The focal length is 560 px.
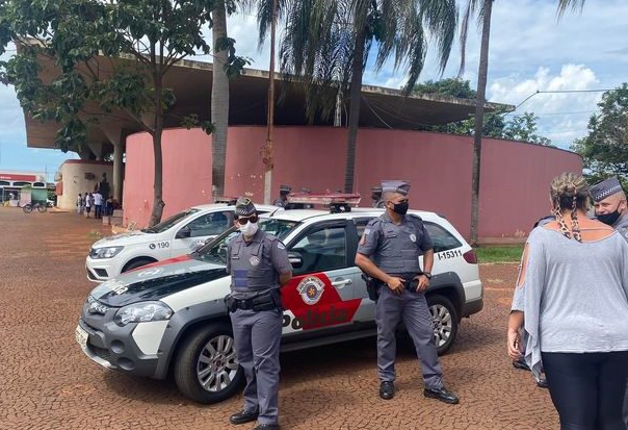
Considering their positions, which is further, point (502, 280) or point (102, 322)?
point (502, 280)

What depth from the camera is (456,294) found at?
585 cm

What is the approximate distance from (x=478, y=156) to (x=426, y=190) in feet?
5.75

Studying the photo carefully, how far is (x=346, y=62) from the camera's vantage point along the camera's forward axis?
45.0 ft

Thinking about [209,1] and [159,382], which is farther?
[209,1]

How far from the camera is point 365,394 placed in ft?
15.5

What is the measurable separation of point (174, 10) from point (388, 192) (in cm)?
764

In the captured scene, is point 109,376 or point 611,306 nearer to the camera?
point 611,306

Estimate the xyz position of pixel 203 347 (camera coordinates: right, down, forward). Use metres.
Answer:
(-0.87, 1.04, 4.37)

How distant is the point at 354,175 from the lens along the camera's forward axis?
50.1 feet

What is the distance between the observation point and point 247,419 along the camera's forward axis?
409 cm

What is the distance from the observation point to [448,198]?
55.0ft

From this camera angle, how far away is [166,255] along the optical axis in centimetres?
876

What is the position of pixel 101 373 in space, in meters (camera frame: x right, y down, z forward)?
(-1.96, 1.46, 5.08)

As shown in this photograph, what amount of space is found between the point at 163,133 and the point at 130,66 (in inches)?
179

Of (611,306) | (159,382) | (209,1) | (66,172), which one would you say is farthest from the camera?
(66,172)

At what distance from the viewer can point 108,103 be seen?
11055 mm

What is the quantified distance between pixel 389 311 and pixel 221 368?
4.69ft

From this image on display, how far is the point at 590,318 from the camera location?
8.55ft

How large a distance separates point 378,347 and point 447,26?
10328mm

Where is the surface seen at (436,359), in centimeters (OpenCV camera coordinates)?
(98, 117, 454)

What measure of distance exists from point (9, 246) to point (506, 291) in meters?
13.5

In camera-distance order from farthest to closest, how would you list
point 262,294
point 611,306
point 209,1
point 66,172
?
point 66,172
point 209,1
point 262,294
point 611,306
